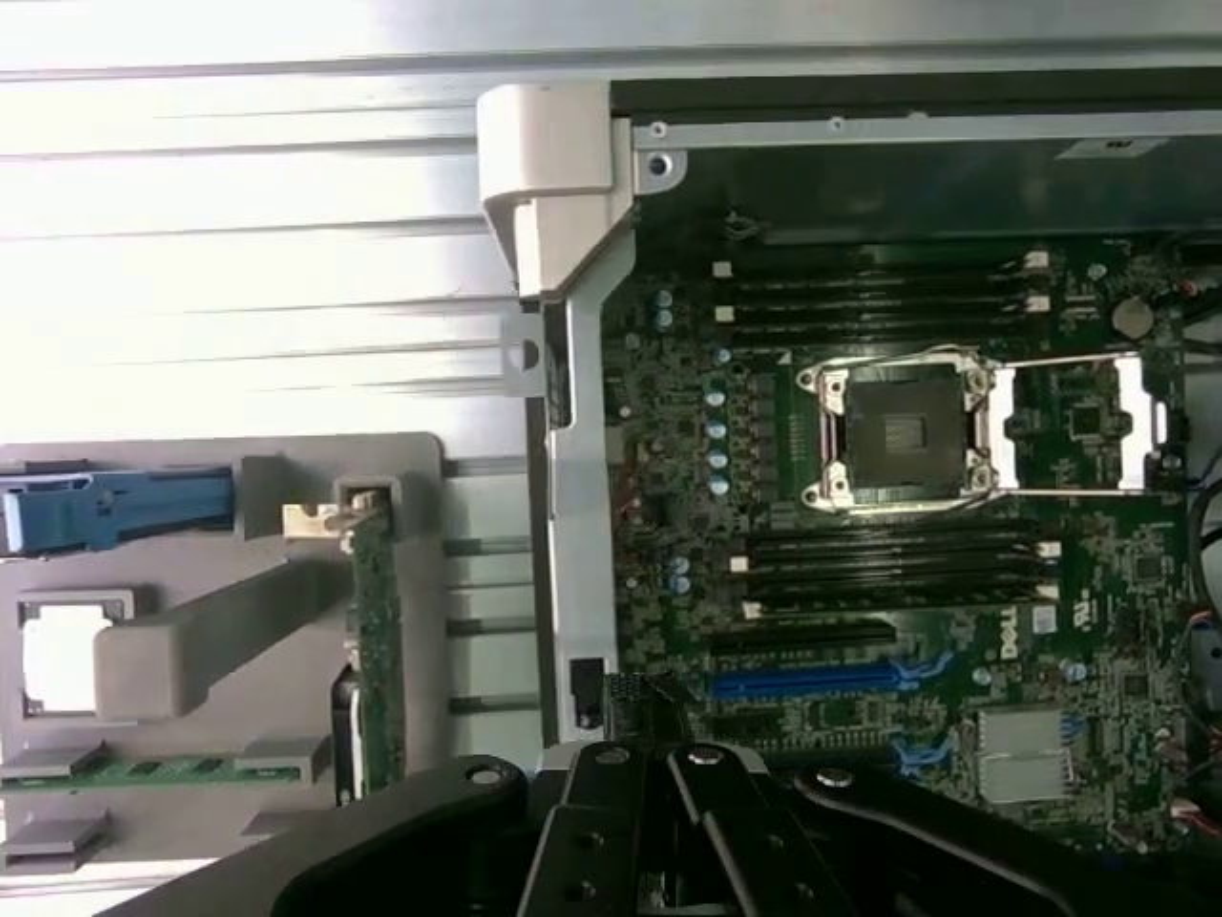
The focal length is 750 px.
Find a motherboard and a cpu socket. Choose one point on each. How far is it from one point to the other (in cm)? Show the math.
Motherboard: pixel (898, 486), depth ≈ 36.1 cm
Cpu socket: pixel (902, 419), depth ≈ 35.9 cm
Offset across the image ≈ 3.2 cm
Depth offset = 36.1 - 35.9 = 0.2 cm
Distance = √(offset across the image² + depth offset²) = √(3.2² + 0.2²) = 3.2 cm
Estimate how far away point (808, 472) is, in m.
0.36
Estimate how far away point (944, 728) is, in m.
0.37
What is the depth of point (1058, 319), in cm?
36.2
